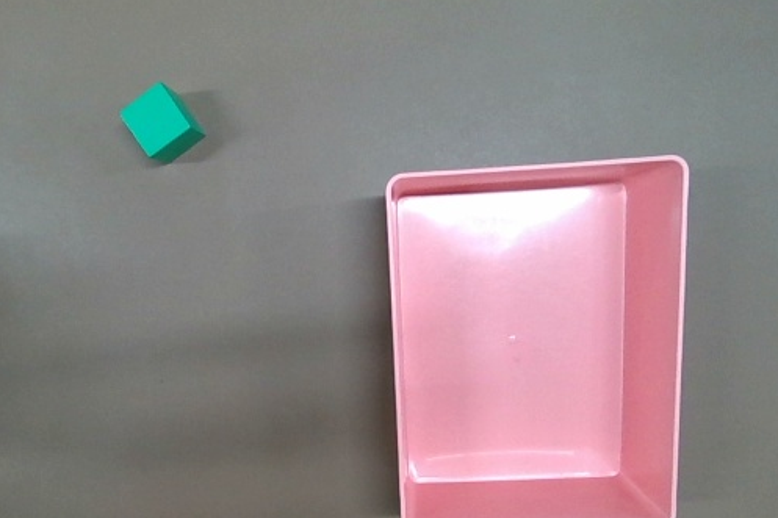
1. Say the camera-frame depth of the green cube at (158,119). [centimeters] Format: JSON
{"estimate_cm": 55}
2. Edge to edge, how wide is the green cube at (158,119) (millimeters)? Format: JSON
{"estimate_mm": 54}
